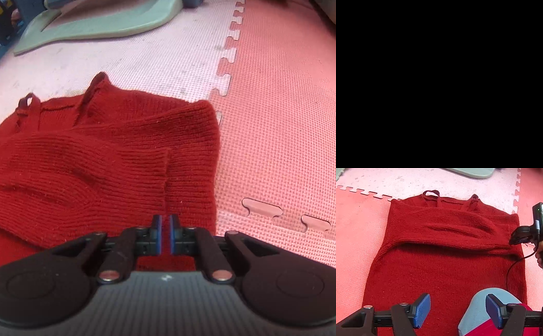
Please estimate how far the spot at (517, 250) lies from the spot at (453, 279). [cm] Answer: 23.6 cm
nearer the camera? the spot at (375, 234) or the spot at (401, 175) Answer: The spot at (375, 234)
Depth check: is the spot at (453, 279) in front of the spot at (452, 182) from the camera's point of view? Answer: Yes
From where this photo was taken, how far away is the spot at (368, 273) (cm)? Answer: 46.6 cm
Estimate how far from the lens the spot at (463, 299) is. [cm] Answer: 45.0 cm
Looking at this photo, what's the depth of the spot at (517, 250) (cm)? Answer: 50.1 cm
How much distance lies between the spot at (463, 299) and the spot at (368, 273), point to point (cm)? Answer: 29.1 cm
